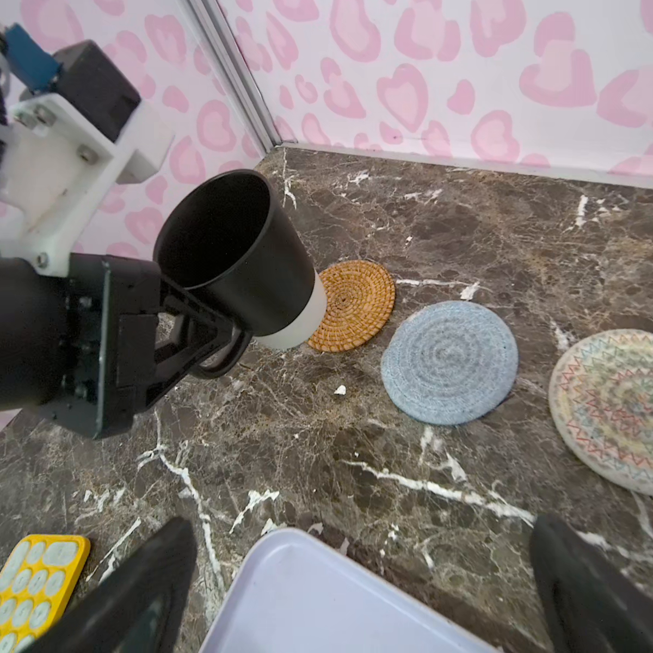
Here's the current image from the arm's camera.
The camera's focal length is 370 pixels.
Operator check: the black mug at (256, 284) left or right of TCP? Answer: left
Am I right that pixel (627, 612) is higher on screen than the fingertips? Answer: no
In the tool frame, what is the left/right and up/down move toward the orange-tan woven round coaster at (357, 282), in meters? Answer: right by 0.003 m, down by 0.045 m
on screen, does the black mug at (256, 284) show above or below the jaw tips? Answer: above
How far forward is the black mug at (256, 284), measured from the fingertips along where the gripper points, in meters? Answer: 0.146 m
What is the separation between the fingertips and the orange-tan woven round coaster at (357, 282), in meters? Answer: 0.298 m
